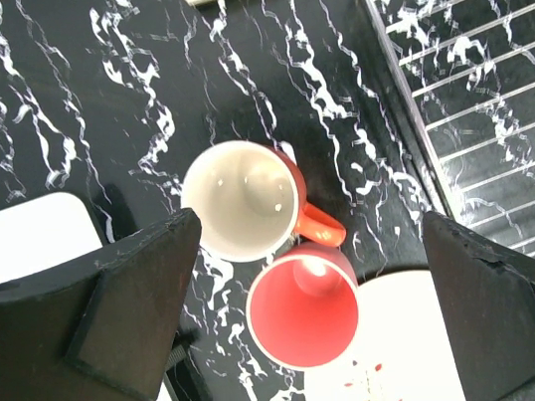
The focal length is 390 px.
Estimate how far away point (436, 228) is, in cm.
13.4
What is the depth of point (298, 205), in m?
0.264
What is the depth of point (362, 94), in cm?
35.6
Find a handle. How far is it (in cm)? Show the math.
Location: (316, 225)
Endpoints: (298, 215), (342, 240)
Apparent span = sqrt((342 - 298)^2 + (240 - 215)^2) = 51 px
Physical span: about 3.7 cm
Distance = focal length * physical span / apparent span = 390 * 3.7 / 51 = 28.3 cm
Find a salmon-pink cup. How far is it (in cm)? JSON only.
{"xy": [302, 311], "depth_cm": 32.3}
